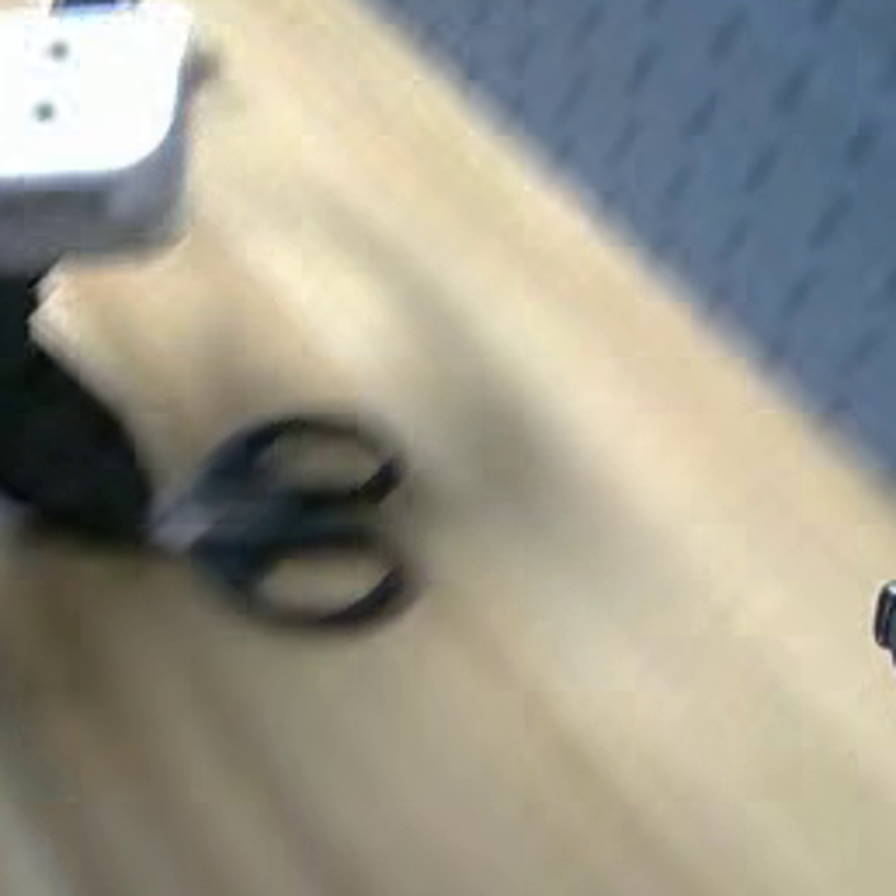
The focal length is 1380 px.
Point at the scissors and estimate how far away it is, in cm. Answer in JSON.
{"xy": [283, 498], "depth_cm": 34.9}
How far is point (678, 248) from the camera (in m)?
0.386
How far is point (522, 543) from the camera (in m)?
0.346
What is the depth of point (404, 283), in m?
0.399
